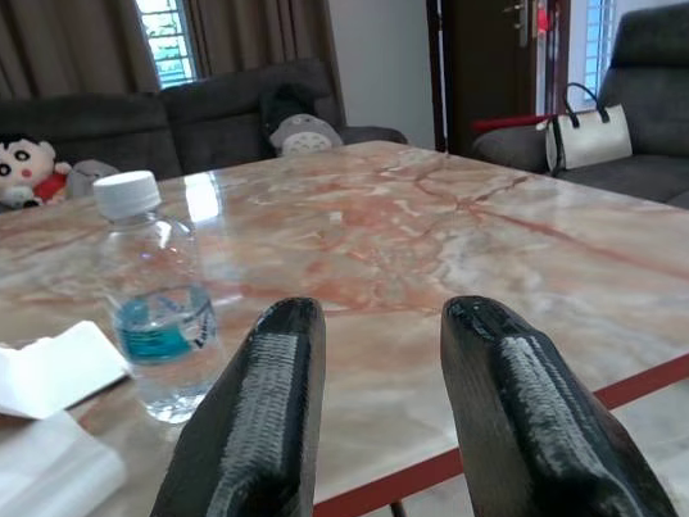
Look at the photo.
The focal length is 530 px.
Input: What's the depth to the surface at (674, 225)?
Output: 46.1 centimetres
Input: need distance the surface at (44, 285) to the bottle at (162, 296)
Output: 33.2 centimetres
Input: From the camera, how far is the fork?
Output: Not in view
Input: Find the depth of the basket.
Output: Not in this picture
